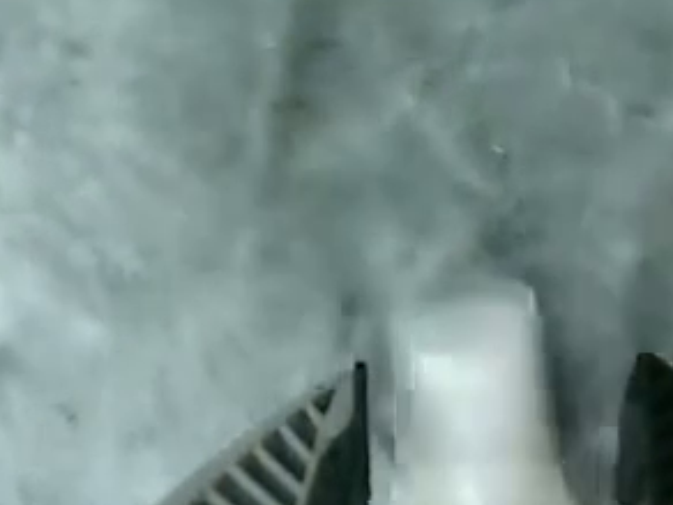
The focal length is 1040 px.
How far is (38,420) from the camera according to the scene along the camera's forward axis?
138mm

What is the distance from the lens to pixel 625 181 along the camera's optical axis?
0.373 feet

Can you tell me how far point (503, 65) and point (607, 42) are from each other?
0.01 m

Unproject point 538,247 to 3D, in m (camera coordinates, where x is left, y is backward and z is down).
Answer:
(-0.023, -0.118, -0.001)

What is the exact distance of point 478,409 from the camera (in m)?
0.12

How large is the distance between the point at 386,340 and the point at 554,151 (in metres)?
0.03

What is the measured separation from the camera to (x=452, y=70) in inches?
4.40

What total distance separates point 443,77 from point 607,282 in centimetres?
3.1

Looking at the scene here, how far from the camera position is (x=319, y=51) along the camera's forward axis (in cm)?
11.4

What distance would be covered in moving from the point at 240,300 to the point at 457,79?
1.45 inches

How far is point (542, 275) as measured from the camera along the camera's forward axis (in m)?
0.12

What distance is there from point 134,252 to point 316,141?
25 millimetres

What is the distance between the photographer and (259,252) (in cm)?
12.3

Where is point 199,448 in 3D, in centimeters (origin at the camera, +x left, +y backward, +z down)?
(1.7, -13.6, 2.5)

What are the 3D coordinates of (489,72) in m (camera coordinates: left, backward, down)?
(-0.016, -0.111, -0.019)

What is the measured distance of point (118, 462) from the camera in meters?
0.14

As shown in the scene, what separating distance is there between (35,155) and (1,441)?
40mm

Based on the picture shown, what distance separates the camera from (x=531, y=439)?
119 mm
